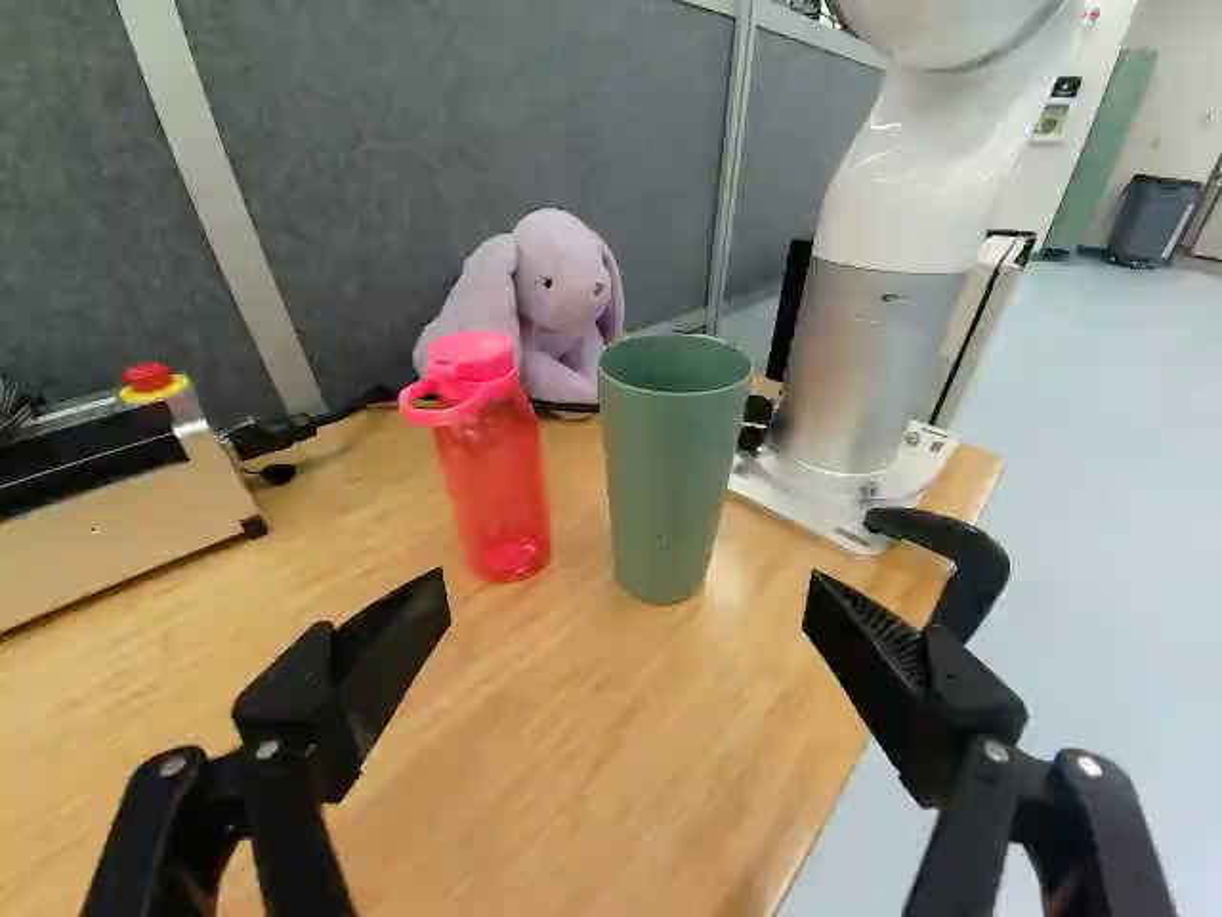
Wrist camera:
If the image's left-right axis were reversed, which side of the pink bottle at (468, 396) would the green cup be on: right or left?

left

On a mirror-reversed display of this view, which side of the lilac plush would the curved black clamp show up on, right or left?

left

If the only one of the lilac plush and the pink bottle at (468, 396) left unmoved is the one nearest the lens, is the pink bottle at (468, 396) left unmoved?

yes

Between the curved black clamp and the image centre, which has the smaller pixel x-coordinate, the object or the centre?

the centre

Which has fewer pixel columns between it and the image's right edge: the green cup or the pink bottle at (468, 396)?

the green cup

